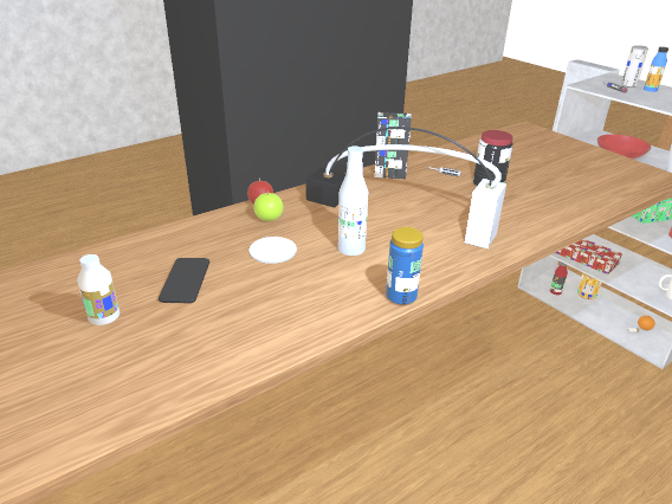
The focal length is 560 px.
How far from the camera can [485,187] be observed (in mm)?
1200

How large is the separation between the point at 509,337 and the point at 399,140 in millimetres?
1084

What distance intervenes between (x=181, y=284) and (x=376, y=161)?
66.5 cm

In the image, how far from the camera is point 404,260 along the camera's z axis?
100.3 cm

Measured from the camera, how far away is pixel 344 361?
81.33 inches

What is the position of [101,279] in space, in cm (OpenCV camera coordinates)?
(-40.3, 4.8, 95.8)

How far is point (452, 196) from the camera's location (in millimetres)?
1447

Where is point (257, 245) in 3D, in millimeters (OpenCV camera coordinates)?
(-172, -14, 1224)

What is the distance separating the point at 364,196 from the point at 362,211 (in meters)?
0.03

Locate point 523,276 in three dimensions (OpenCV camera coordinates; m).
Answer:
(0.817, 0.106, 2.451)

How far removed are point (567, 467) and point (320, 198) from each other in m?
1.12

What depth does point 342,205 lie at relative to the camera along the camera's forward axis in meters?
1.15

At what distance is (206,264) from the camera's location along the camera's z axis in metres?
1.15

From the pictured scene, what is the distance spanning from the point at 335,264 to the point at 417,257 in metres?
0.23

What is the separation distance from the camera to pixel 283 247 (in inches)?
47.94

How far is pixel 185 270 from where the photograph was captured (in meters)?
1.13

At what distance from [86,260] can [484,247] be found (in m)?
0.80

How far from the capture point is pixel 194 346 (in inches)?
37.60
